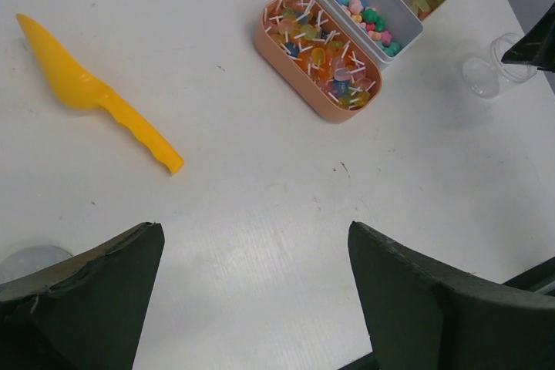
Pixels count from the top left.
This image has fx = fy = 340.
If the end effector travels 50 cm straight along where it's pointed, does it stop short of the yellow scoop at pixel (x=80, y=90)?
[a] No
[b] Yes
[a]
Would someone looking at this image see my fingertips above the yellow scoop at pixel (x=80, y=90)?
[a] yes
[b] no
[b]
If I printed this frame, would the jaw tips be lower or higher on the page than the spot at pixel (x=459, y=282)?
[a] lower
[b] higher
[b]
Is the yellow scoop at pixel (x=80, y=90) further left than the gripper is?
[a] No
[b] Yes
[b]
